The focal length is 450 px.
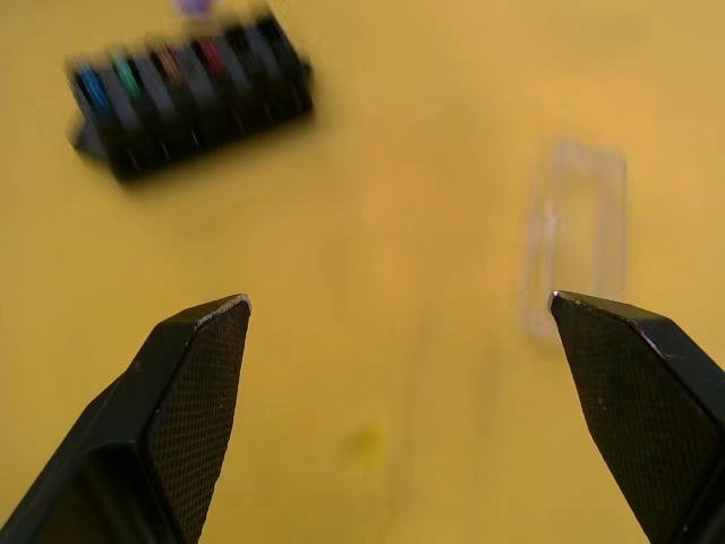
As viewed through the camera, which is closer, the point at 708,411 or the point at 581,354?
the point at 708,411

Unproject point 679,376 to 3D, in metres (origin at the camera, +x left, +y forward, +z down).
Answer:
(-0.046, 0.063, 0.015)

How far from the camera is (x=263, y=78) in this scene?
7.40 inches

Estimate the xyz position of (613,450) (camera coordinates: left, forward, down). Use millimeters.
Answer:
(-46, 78, 32)

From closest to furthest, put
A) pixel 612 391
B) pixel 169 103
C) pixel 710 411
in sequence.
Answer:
pixel 710 411, pixel 612 391, pixel 169 103

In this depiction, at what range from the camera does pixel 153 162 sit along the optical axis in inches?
7.24

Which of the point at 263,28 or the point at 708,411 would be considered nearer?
the point at 708,411

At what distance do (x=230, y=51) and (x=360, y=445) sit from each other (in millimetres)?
168

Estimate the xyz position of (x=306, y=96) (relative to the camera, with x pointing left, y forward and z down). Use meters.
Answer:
(0.024, 0.197, -0.078)

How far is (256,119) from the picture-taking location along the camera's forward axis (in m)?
0.193

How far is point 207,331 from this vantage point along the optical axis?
0.076 meters

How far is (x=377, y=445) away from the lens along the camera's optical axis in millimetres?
146

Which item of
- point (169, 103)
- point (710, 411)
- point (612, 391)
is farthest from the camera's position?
point (169, 103)

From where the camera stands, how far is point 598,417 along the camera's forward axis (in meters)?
0.084

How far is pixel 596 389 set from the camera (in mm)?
85

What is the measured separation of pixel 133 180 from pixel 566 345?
176 millimetres

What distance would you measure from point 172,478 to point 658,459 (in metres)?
0.072

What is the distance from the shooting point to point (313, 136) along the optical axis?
8.36 inches

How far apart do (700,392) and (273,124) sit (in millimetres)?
184

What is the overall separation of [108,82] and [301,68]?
0.259ft

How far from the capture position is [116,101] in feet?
0.573

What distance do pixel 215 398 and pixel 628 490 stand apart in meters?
0.073

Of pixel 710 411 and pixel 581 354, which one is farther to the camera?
pixel 581 354
